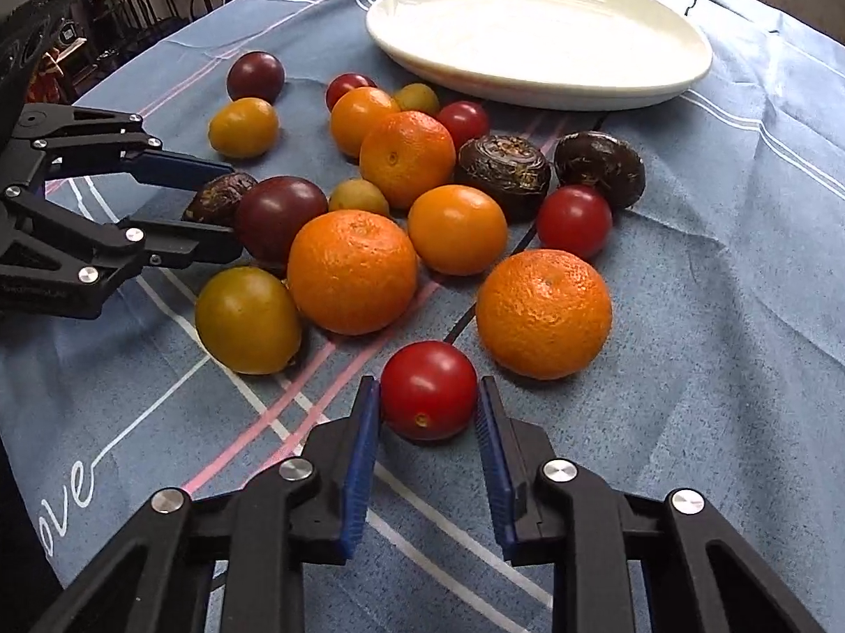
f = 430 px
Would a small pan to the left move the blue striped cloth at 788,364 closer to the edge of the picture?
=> Yes
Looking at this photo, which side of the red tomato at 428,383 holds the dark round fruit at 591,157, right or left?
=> Right
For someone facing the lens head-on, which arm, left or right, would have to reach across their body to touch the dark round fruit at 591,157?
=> Right
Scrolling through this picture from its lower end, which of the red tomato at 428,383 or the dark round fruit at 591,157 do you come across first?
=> The red tomato
